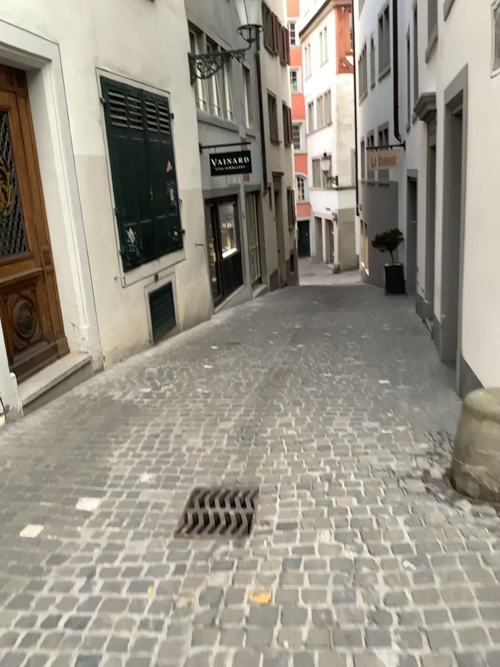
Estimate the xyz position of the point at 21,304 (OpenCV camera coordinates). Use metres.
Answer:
(-1.93, -0.25, 4.97)

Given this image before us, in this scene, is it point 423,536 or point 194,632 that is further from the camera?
point 423,536

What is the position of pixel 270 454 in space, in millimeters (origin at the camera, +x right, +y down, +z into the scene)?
(127, 748, 3624)

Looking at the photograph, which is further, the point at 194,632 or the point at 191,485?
the point at 191,485

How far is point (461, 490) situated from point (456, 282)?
186 centimetres

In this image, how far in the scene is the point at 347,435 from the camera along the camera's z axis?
3.81 m

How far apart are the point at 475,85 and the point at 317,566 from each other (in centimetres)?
283

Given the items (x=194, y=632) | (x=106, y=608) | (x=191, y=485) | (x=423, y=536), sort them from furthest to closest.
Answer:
(x=191, y=485) > (x=423, y=536) > (x=106, y=608) > (x=194, y=632)

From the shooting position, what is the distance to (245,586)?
2.36 metres

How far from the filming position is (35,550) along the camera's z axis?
8.91ft

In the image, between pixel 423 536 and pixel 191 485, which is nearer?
pixel 423 536

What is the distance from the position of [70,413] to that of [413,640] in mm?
3280

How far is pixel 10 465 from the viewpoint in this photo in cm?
363

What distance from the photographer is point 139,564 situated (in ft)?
8.49

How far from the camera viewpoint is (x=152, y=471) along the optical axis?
11.5ft

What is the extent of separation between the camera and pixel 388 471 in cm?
323

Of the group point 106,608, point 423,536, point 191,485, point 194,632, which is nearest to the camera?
point 194,632

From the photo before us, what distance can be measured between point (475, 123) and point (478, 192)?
41 cm

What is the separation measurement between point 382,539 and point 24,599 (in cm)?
152

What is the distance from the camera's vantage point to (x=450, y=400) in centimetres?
435

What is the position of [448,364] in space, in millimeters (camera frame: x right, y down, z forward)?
(1652, 258, 4902)

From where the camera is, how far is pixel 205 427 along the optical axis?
4166mm

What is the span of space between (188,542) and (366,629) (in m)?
0.98
